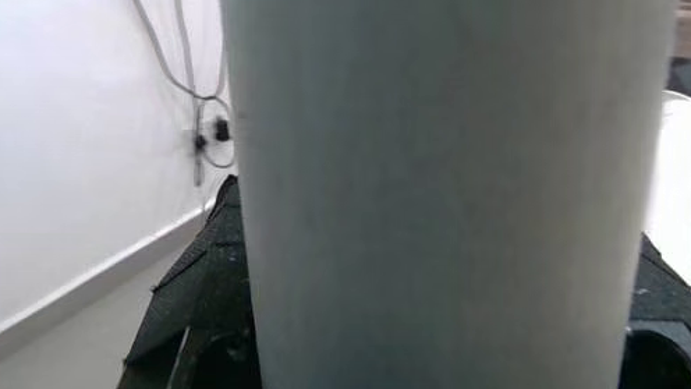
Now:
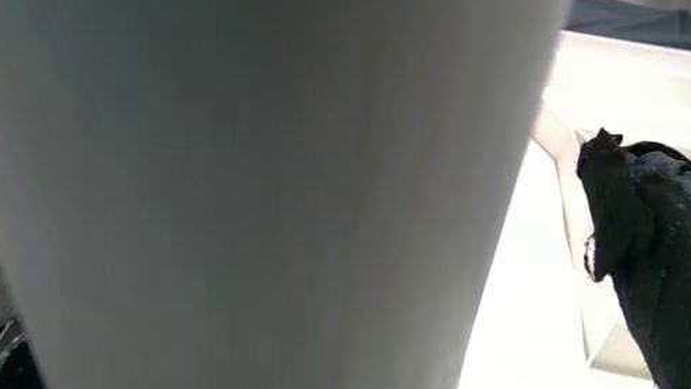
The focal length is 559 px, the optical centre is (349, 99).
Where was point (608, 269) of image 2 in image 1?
on the gripper
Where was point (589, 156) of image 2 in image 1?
on the gripper
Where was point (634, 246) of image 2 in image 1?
on the gripper
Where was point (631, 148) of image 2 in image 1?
on the gripper
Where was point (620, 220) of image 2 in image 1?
on the gripper
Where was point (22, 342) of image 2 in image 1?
on the gripper
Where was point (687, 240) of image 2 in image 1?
on the gripper
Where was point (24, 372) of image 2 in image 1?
on the gripper
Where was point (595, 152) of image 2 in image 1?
on the gripper
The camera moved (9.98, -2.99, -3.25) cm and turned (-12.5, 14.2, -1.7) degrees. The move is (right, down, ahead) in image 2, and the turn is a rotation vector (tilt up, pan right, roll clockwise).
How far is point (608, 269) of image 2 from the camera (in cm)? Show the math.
Same point in image 1: it moves with the camera, so can't triangulate
Depth ≈ 8.2 cm
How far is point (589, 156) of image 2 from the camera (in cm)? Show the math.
Same point in image 1: it moves with the camera, so can't triangulate
Depth ≈ 9.2 cm
